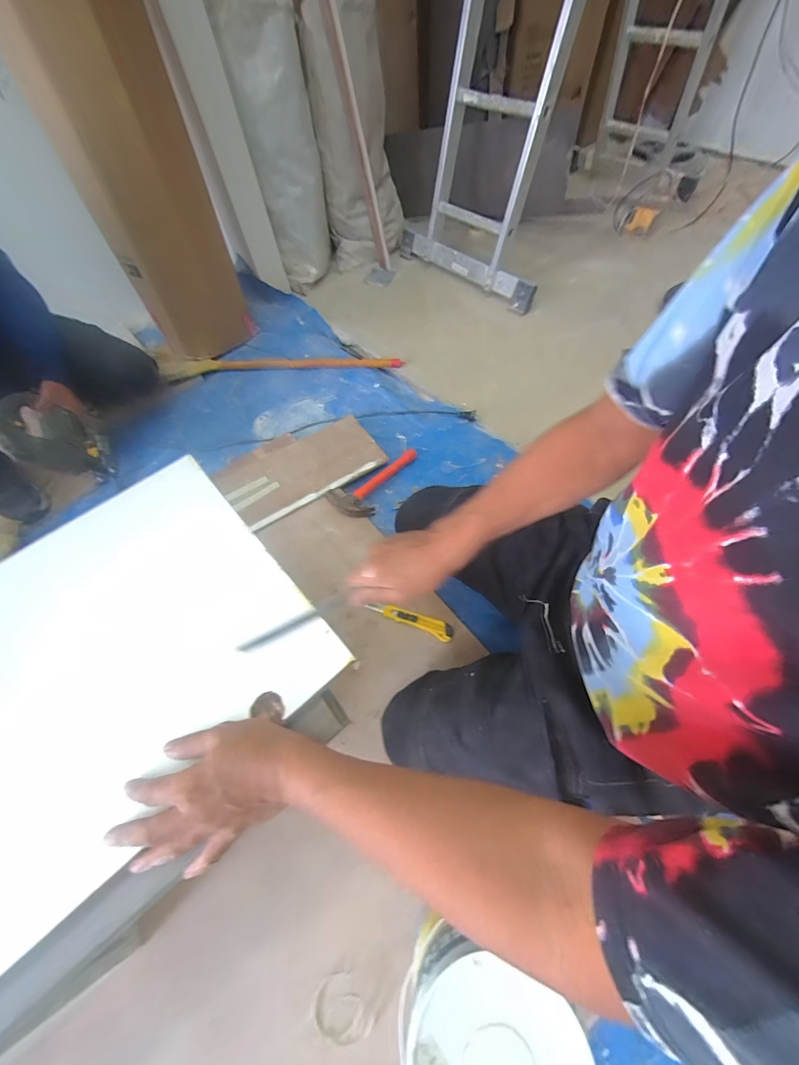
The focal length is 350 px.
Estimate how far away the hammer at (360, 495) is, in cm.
91.3
